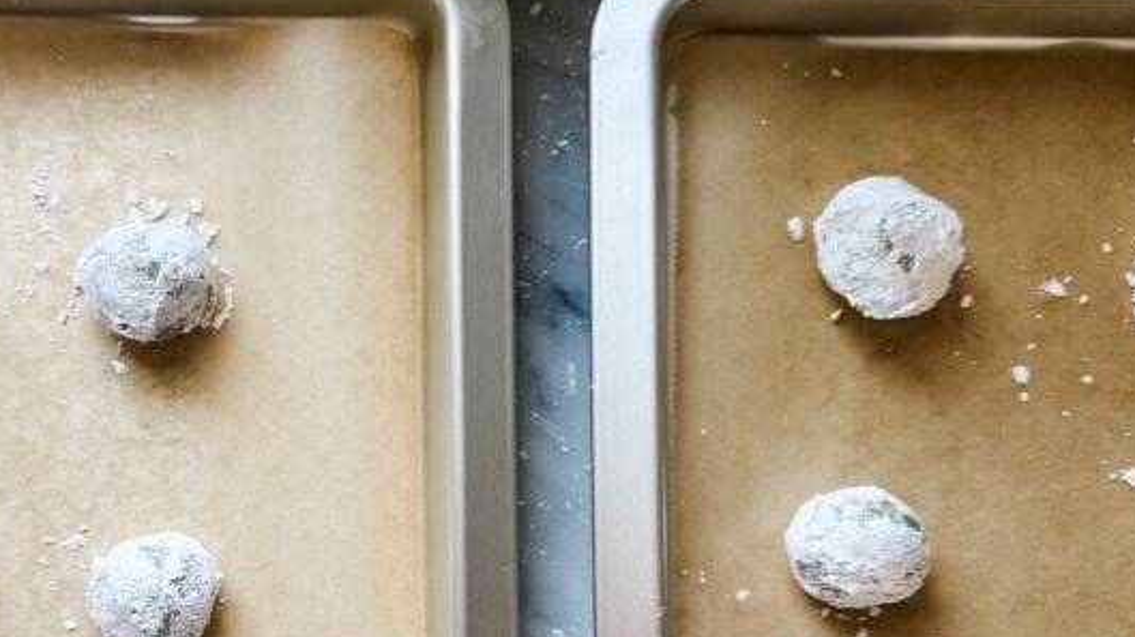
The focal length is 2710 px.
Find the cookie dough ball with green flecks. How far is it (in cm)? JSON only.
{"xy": [857, 547], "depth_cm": 72.5}
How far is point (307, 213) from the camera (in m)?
0.746
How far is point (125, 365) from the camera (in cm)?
74.4
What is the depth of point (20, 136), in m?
0.746
